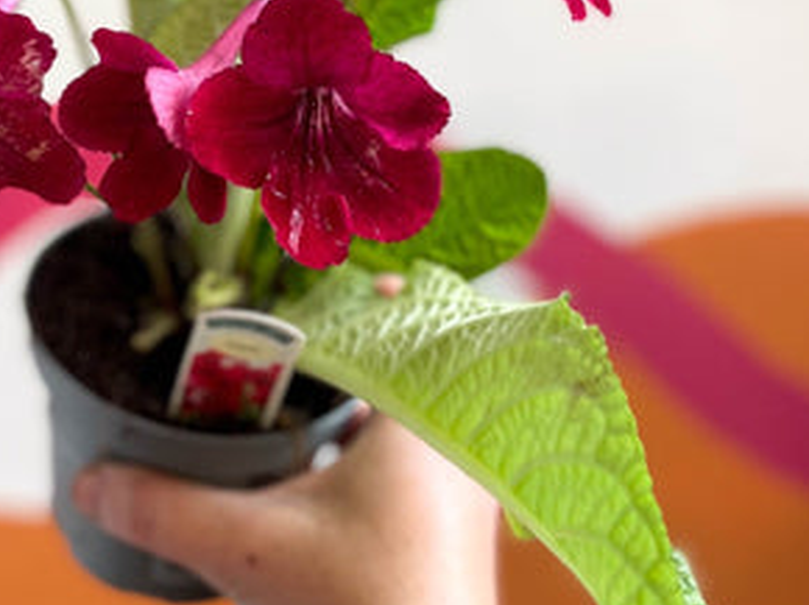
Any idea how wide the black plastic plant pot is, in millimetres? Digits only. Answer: 95
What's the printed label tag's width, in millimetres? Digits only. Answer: 32
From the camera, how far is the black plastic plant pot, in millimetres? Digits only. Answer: 660
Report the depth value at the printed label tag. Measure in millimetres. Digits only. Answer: 642
